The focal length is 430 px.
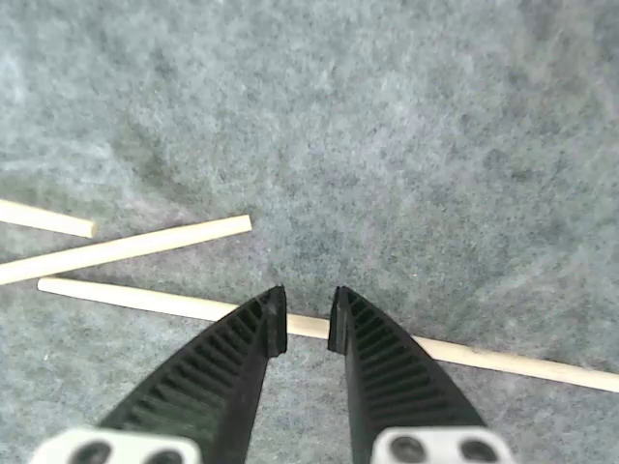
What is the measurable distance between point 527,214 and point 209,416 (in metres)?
0.11

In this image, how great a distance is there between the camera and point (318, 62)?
0.387 ft

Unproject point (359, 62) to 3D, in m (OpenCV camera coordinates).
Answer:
(0.011, -0.046, 0.119)

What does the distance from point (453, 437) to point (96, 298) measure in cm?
10.4

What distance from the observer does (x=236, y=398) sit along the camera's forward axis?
84 millimetres

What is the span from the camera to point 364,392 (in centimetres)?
8.8

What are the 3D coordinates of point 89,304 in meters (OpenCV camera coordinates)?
(-0.069, 0.022, 0.132)

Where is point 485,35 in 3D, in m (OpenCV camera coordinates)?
(0.045, -0.053, 0.118)

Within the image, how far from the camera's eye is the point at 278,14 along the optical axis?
114 millimetres

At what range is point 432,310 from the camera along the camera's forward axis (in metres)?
0.14

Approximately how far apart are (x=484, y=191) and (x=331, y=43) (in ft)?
0.20

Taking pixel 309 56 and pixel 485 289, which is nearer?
pixel 309 56

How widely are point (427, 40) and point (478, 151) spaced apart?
0.03 metres

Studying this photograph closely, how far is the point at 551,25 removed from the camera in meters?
0.12

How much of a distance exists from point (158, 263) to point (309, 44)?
7.6 cm

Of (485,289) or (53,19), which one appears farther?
(485,289)

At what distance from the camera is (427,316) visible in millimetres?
139

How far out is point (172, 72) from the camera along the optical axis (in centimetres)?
11.6

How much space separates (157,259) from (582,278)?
0.13 m

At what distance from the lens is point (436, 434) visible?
73 mm
